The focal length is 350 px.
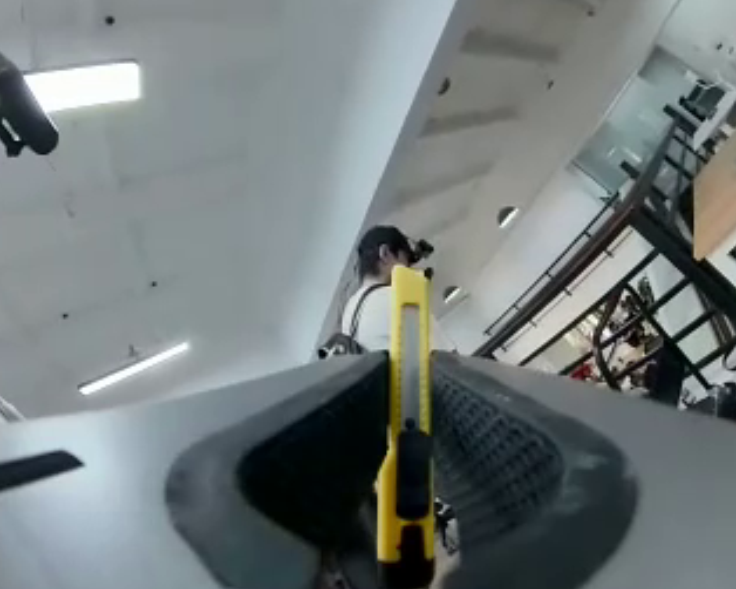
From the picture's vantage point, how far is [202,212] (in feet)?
11.477

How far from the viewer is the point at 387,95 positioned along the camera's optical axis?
1759mm

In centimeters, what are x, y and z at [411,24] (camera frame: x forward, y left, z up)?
(142.3, -19.4, 133.7)

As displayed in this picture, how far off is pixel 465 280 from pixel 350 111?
7.538 m

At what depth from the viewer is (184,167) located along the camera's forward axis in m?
2.890

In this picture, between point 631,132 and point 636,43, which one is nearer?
point 636,43

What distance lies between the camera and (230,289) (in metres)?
4.951

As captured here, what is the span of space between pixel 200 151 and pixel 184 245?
1.247m

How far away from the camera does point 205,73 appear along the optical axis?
2226mm

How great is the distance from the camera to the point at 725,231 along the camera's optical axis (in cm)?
72.4

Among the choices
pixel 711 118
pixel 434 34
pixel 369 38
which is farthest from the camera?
pixel 711 118

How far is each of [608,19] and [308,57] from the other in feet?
19.630

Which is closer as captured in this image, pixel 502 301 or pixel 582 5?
pixel 582 5

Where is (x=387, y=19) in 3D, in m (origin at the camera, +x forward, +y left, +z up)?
(1.511, -0.074, 1.445)

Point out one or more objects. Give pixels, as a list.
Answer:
- knife (406, 416)

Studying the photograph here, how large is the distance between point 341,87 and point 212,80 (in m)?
1.125

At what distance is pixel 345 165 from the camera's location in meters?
2.325

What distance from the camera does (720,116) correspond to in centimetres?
184.0
